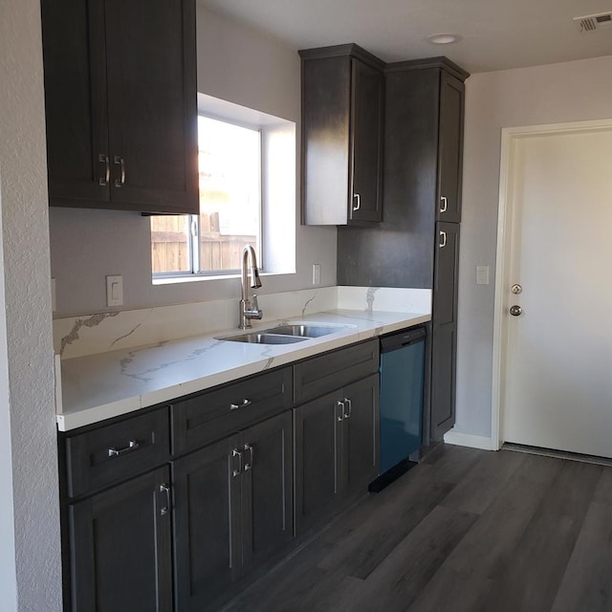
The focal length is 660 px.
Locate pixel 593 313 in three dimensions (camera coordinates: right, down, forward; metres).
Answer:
(1.68, 0.04, 3.87)

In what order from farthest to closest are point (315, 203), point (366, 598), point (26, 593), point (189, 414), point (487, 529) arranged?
point (315, 203) → point (487, 529) → point (366, 598) → point (189, 414) → point (26, 593)

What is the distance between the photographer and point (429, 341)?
387 centimetres

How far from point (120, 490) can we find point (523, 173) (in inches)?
124

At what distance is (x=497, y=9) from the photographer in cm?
290

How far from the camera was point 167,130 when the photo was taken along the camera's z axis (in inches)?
91.6

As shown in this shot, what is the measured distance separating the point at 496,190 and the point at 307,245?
1199mm

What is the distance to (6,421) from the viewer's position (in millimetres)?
1555

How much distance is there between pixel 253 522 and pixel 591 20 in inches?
104

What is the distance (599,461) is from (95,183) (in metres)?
3.28

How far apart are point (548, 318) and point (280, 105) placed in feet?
6.66

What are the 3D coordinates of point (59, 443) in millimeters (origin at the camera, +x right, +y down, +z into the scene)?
(-617, 344, 1657)

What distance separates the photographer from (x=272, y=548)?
2535mm

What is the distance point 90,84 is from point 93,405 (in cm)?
100

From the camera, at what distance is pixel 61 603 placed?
1.67 meters

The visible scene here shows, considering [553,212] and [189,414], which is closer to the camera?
[189,414]

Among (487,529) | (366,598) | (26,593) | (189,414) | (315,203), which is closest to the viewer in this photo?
(26,593)

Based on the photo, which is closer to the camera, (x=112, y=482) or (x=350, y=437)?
(x=112, y=482)

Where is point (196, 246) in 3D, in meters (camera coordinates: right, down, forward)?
(-0.54, -0.29, 3.24)

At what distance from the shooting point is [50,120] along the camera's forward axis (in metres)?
1.93

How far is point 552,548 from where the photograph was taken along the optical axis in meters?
2.84

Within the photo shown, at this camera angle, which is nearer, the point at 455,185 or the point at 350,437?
the point at 350,437

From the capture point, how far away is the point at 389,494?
3.39 meters
